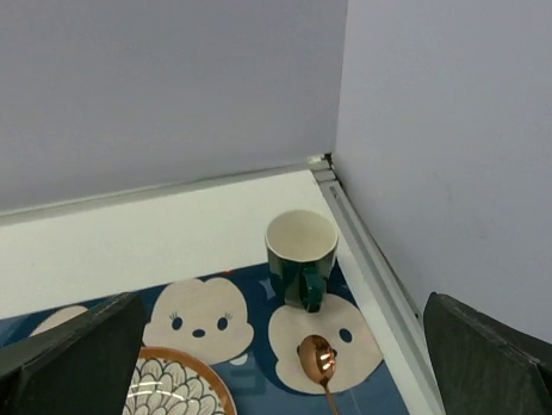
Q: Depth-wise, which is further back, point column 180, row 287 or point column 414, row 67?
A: point column 180, row 287
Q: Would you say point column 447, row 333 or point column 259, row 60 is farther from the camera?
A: point column 259, row 60
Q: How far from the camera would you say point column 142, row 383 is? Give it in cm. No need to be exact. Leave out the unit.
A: 51
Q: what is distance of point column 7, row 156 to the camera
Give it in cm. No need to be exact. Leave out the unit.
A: 68
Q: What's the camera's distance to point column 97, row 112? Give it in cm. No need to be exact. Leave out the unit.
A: 67
